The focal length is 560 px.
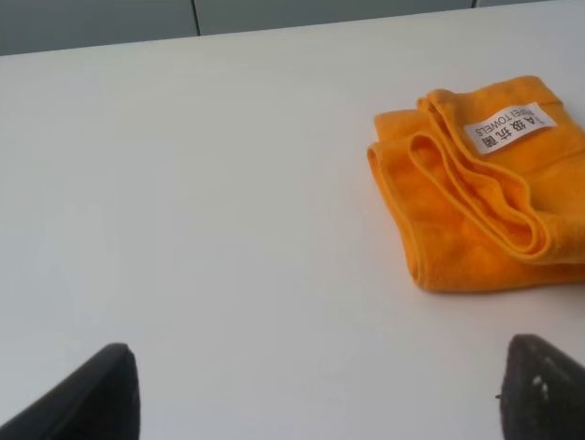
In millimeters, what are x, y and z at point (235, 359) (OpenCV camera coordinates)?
(-42, 103, 417)

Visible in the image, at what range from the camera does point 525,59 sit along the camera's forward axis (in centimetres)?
62.1

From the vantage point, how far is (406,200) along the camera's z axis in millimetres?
460

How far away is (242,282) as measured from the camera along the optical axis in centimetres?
45.7

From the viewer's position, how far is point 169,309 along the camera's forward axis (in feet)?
1.45

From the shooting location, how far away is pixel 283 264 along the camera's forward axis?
46.6 centimetres

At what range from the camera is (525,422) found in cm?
11.1

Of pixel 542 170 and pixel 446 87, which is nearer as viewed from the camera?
pixel 542 170

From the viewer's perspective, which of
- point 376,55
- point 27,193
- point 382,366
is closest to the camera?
point 382,366

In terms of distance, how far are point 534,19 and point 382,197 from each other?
33.4 cm

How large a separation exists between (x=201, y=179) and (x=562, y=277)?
12.38 inches

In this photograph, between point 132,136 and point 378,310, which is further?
point 132,136

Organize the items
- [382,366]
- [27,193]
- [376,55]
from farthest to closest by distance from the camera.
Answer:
[376,55], [27,193], [382,366]

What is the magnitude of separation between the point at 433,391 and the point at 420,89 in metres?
0.33

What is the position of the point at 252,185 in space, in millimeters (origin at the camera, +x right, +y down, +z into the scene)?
(-36, -31, 520)

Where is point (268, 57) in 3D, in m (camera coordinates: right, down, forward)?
(-0.026, -0.180, 0.634)

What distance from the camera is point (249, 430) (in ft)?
1.27

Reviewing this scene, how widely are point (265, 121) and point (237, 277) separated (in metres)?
0.18

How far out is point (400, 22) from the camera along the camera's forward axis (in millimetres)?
669

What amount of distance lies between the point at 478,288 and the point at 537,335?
2.07 inches

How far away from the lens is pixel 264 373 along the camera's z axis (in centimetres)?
41.0

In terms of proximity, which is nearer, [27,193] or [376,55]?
[27,193]

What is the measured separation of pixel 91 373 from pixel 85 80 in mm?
570
